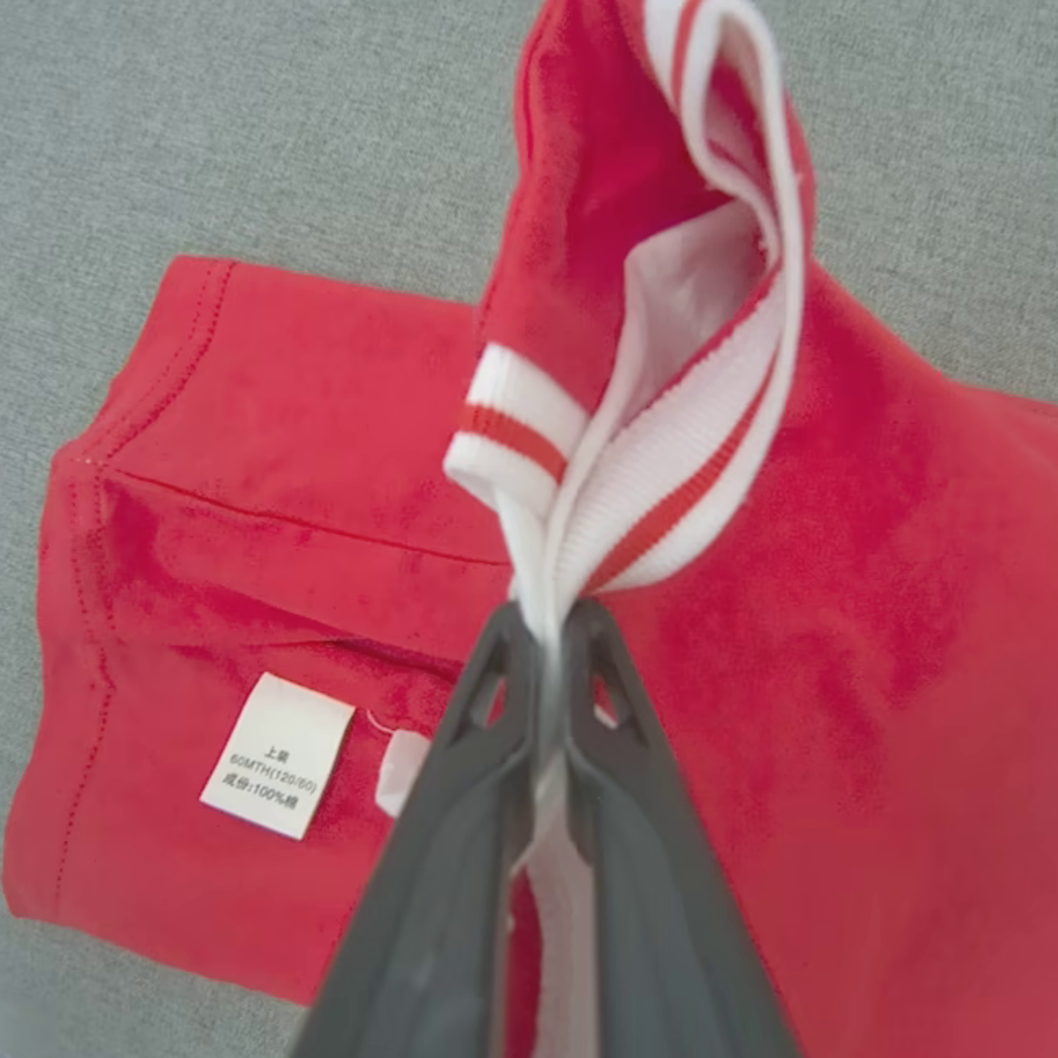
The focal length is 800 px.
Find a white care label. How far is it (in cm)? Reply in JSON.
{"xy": [276, 757], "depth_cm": 18.1}
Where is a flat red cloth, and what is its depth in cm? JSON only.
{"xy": [967, 641], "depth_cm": 16.3}
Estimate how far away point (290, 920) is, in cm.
18.2
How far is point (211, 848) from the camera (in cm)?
18.4
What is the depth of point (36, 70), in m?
0.23
